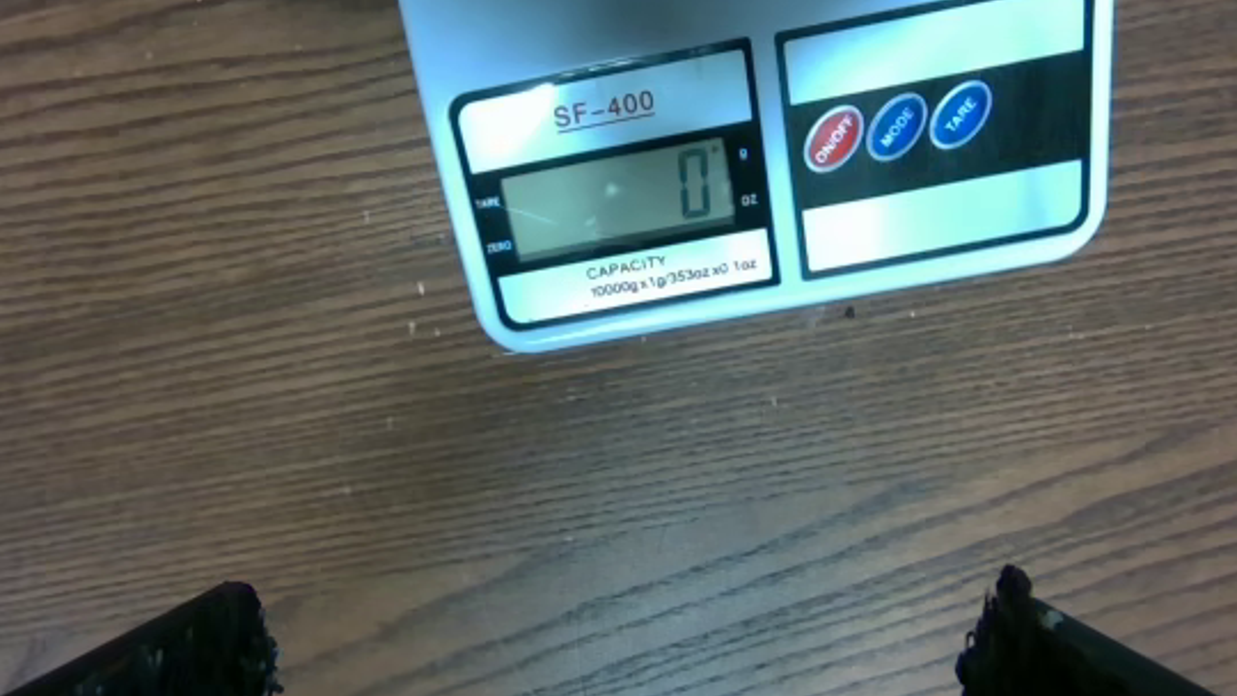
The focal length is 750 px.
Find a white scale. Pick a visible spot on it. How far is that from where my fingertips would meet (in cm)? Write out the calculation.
Where the fingertips would meet: at (628, 628), depth ≈ 9.5 cm
White scale: at (752, 133), depth ≈ 16.8 cm
Forward = object depth - fingertip depth = 16.8 - 9.5 = 7.3 cm
Right of the fingertips ≈ 2.7 cm
Down from the fingertips ≈ -8.6 cm
Straight-line distance = √(forward² + right² + down²) = √(7.3² + 2.7² + (-8.6)²) = 11.6 cm
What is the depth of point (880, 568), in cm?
21.1
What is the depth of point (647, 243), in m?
0.176
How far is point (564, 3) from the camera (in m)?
0.159
